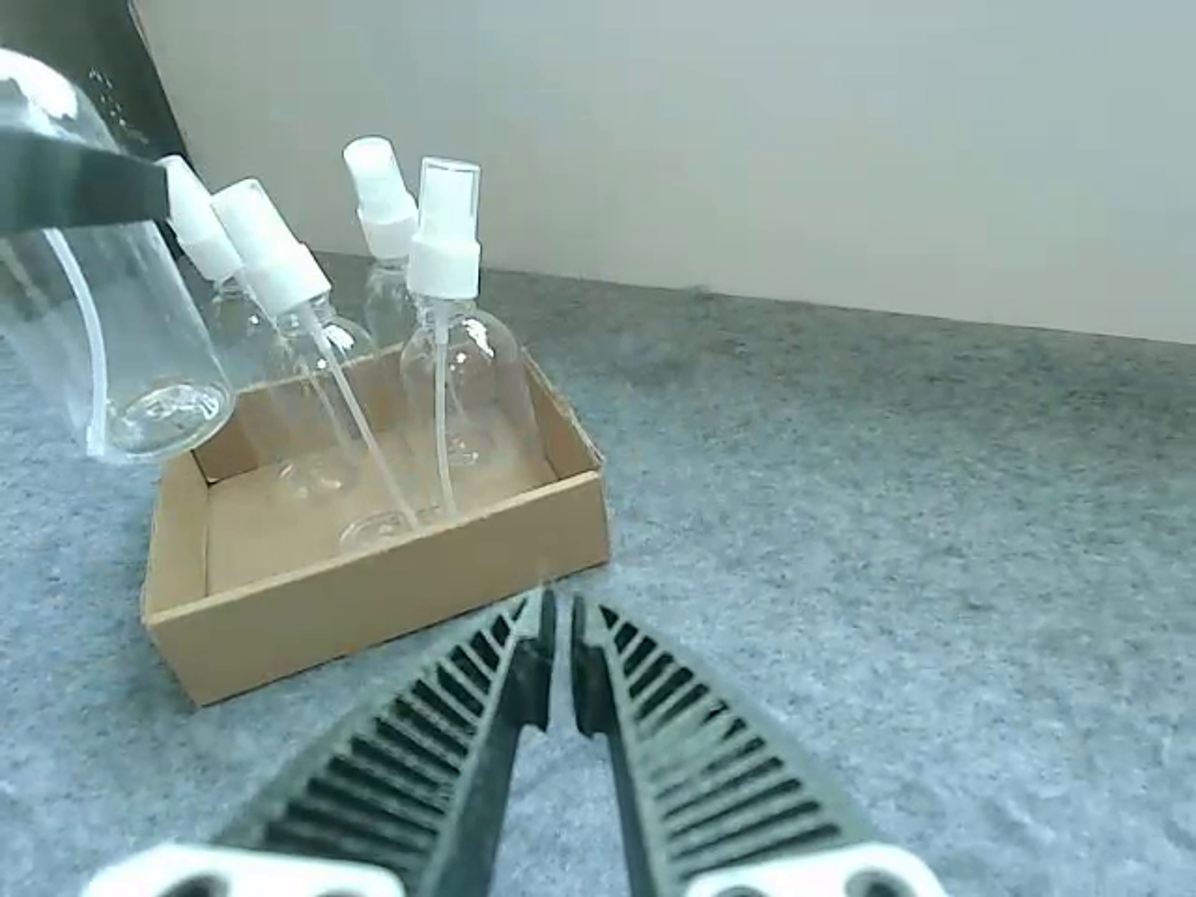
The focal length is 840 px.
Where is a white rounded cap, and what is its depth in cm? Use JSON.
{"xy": [284, 275], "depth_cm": 27.0}
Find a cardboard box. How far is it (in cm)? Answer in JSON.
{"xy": [251, 602], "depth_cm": 26.3}
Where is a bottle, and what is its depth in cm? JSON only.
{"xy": [468, 391], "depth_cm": 28.5}
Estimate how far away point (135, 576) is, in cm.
34.3
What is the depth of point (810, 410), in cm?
38.0
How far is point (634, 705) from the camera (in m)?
0.104
